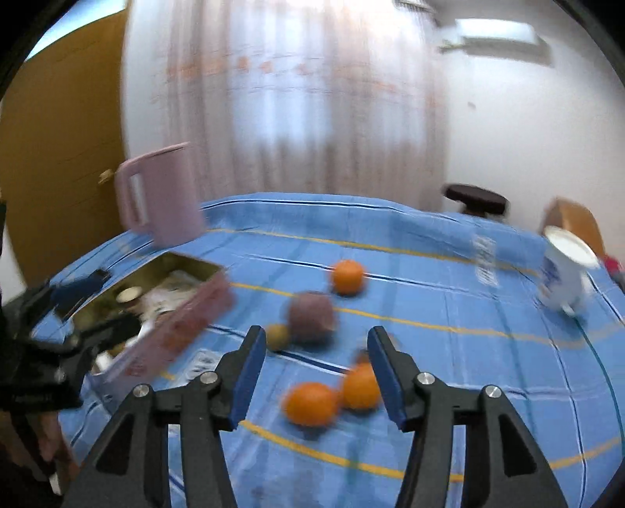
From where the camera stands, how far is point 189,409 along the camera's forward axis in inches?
2.22

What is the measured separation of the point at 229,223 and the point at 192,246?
0.104 m

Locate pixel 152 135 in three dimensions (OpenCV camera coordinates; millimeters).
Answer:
(-683, -564, 718)

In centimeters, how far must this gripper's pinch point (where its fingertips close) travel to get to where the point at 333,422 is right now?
8.4

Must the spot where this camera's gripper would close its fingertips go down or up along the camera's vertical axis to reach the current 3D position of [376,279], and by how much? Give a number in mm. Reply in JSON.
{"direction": "up", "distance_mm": 23}

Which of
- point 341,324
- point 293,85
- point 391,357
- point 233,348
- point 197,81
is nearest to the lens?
point 391,357

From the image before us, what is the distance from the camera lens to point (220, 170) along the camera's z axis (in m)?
1.004

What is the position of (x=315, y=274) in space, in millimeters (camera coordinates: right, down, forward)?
(1, 8, 333)

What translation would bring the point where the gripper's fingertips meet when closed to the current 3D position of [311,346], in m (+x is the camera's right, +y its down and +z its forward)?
(-0.004, 0.038, 0.095)

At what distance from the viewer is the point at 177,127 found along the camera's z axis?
78.0cm

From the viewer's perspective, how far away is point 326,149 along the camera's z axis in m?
1.319

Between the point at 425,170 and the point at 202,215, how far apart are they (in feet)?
6.755

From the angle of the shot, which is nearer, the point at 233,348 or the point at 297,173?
the point at 233,348

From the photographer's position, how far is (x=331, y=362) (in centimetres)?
20.6

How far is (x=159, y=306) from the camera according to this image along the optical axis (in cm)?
27.6

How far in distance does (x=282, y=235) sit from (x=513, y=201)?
7.868 ft

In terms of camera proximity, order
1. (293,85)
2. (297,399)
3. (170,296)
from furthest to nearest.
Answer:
1. (293,85)
2. (170,296)
3. (297,399)

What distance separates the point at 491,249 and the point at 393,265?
0.175 meters

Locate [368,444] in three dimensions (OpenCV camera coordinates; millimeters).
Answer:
(38, 126, 136)

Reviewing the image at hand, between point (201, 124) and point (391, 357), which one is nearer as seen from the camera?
point (391, 357)

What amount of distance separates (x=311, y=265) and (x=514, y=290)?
0.319 meters

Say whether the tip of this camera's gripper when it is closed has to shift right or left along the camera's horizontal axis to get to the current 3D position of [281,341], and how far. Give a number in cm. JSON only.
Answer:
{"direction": "left", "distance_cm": 3.2}

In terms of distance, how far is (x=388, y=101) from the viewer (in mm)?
1389

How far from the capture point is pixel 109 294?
23.9 centimetres

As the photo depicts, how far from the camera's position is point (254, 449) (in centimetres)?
13.3

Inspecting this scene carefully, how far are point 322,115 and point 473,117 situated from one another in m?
1.677
